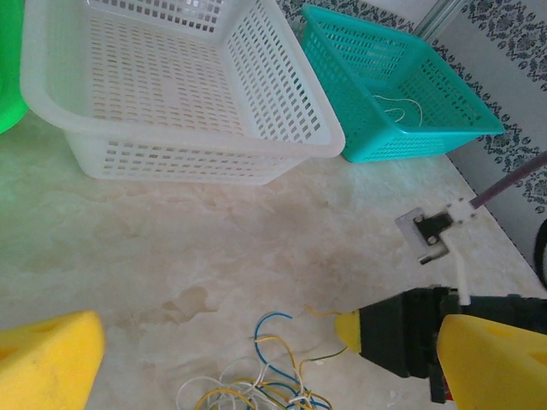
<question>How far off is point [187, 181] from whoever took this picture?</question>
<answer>33.6 centimeters</answer>
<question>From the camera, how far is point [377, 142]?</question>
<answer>44.0 centimeters</answer>
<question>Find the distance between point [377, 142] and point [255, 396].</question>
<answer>33.2 centimeters</answer>
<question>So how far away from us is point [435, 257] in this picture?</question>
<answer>24.6 centimeters</answer>
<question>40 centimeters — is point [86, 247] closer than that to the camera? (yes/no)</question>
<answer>yes</answer>
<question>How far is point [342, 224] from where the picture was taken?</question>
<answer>41.8 centimeters</answer>
